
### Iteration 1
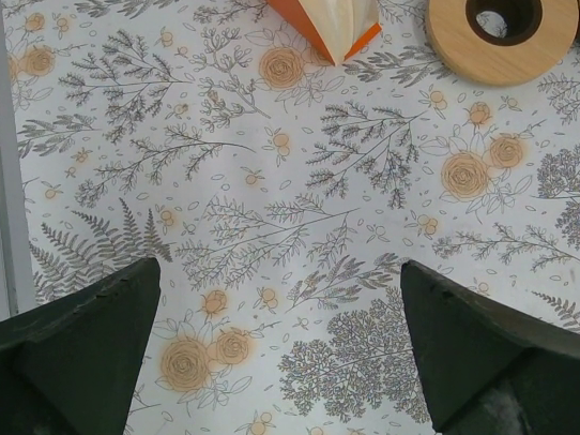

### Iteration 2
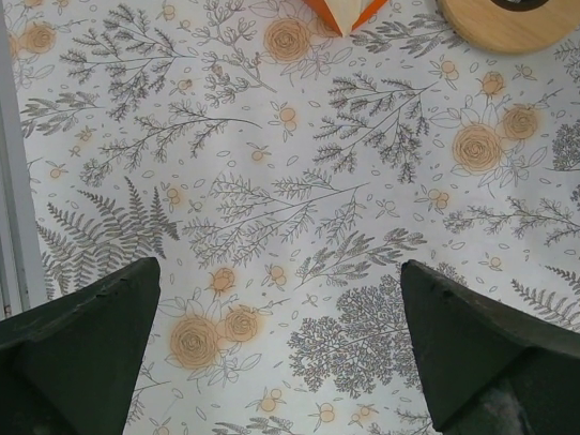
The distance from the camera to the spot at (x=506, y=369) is 8.0 centimetres.
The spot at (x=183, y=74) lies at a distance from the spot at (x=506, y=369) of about 34.3 centimetres.
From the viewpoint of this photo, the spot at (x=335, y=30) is 34.6 centimetres away.
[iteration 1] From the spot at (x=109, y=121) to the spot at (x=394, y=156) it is 25.1 centimetres.
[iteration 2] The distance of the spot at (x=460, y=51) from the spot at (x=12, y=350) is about 37.2 centimetres.
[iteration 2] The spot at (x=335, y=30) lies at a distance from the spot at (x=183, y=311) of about 26.5 centimetres.
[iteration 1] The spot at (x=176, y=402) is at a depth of 33.9 centimetres.
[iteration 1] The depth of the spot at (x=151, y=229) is 35.4 centimetres.
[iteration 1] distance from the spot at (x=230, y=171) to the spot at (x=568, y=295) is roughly 29.5 centimetres
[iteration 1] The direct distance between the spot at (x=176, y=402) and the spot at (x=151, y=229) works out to 14.3 centimetres.
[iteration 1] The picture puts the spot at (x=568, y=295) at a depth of 33.8 centimetres.
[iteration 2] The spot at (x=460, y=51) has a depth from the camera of 34.7 centimetres.
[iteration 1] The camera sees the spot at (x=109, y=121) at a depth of 36.5 centimetres.
